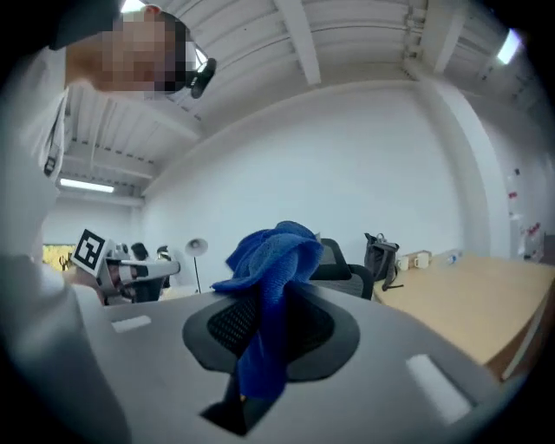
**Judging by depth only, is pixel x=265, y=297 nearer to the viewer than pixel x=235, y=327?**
no

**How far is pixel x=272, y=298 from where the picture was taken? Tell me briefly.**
The estimated depth of pixel x=272, y=298 from the camera is 9.4 centimeters.

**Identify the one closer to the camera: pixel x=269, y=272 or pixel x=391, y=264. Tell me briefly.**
In the depth comparison of pixel x=269, y=272 and pixel x=391, y=264, the closer one is pixel x=269, y=272.

